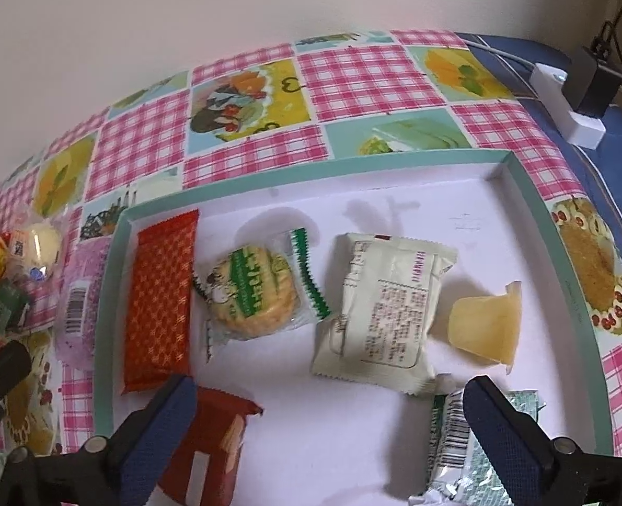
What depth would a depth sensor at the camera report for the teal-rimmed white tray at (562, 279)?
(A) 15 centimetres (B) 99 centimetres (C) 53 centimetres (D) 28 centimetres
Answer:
(A) 15 centimetres
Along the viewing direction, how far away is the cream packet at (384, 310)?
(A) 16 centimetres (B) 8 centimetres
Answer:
(A) 16 centimetres
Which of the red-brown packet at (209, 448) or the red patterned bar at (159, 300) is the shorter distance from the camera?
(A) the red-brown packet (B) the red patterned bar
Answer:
(A) the red-brown packet
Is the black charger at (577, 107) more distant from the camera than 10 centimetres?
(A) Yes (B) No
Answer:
(A) Yes
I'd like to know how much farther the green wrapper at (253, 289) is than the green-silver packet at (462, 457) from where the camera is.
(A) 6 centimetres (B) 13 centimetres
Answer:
(A) 6 centimetres
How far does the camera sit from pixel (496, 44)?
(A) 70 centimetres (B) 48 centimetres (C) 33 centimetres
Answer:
(C) 33 centimetres
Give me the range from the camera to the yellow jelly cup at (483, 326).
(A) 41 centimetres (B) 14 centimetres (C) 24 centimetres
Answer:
(B) 14 centimetres
